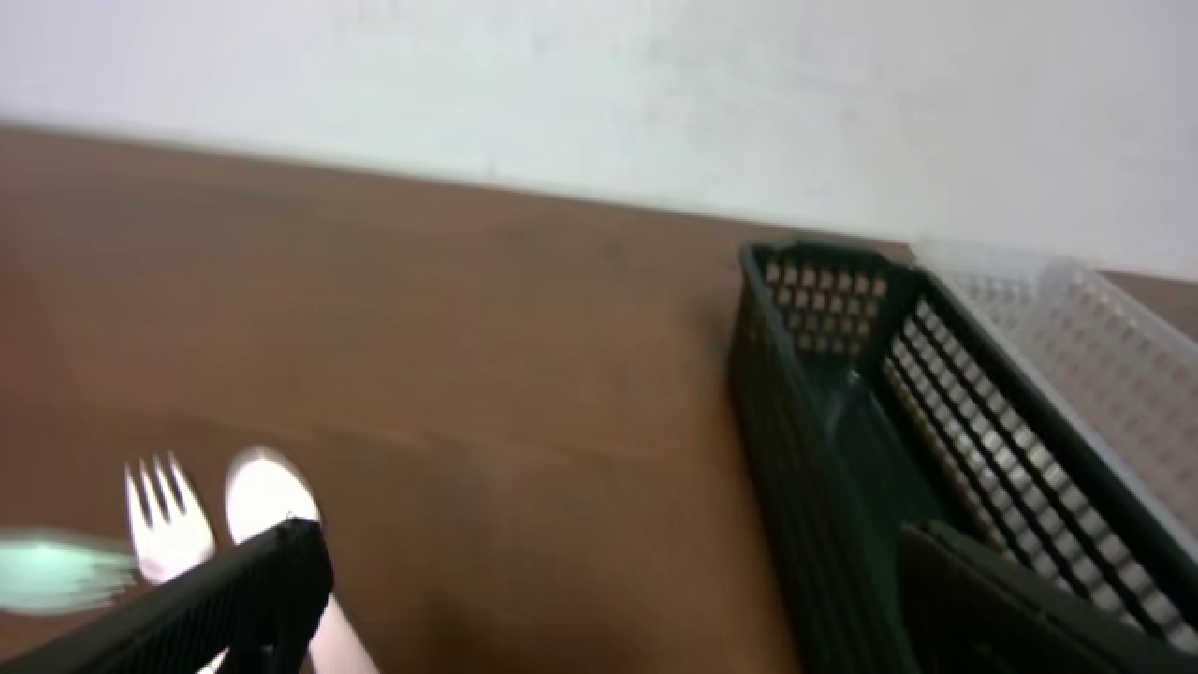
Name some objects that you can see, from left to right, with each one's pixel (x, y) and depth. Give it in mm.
- pale green plastic object: [42, 571]; 230 mm
- white plastic fork: [171, 532]; 253 mm
- white plastic spoon: [264, 489]; 273 mm
- dark green plastic basket: [869, 405]; 395 mm
- clear plastic basket: [1127, 379]; 363 mm

